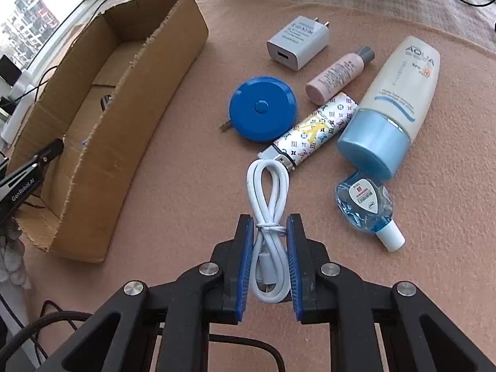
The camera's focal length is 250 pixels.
[request] Tell me if the pink bottle at (x=338, y=76) is wider than 2 inches. Write 1 for yes and 0 for no.
[reply] 0
